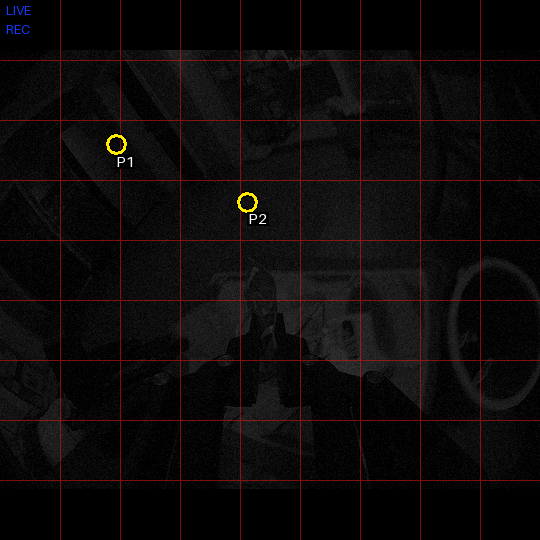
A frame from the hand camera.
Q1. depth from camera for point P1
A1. ~1.7 metres

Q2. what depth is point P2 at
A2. ~1.2 metres

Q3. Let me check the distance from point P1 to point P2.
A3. ~2.2 metres

